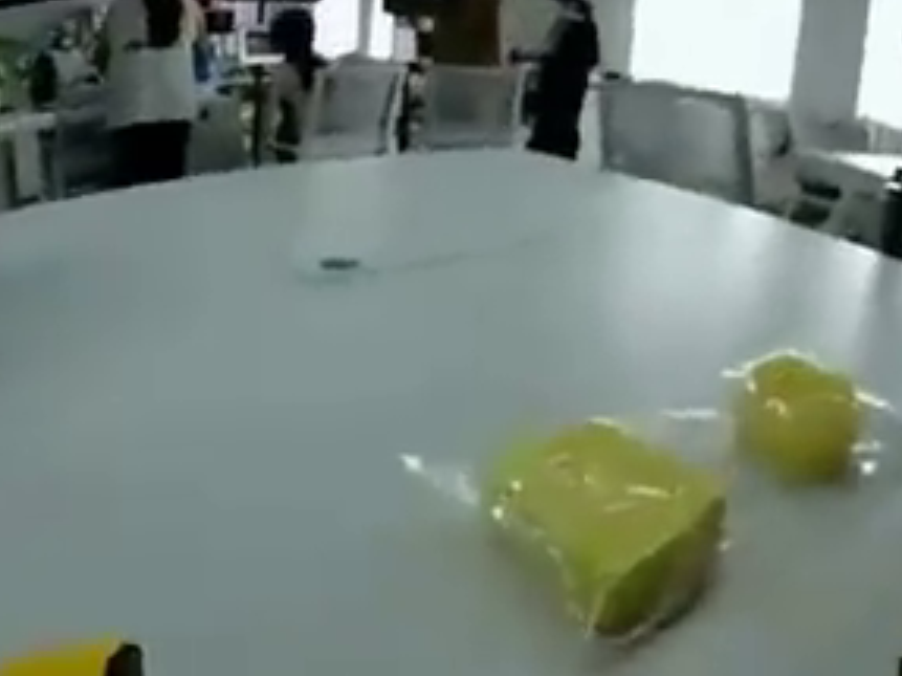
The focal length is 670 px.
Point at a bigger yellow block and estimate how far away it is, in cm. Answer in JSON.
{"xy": [623, 523], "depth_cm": 25.2}
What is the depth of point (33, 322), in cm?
42.2
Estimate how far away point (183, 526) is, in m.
0.267
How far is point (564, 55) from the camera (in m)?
3.163
